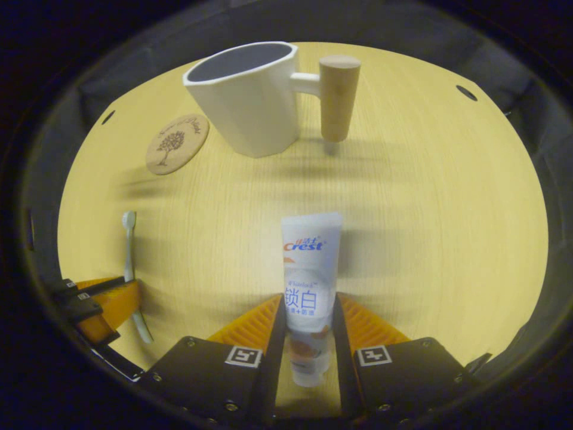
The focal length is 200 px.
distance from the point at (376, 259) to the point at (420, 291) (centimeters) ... 5.5
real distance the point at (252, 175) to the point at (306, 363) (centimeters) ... 18.4
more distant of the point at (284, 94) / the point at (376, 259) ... point at (376, 259)
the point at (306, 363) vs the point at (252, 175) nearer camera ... point at (306, 363)
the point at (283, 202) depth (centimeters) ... 15.5
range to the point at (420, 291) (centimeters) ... 12.0
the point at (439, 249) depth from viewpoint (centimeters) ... 12.5
